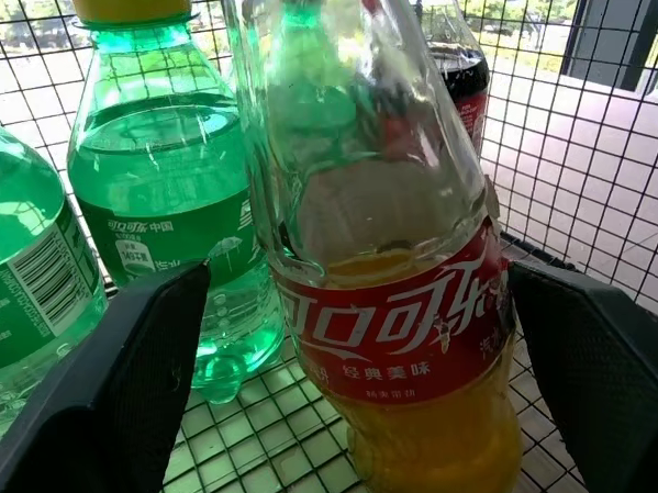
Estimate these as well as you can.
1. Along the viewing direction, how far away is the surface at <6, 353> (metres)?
0.117 m.
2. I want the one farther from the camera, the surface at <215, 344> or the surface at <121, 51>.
The surface at <215, 344>.
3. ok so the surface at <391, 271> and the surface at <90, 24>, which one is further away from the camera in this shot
The surface at <90, 24>.
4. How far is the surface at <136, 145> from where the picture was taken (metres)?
0.119 m.
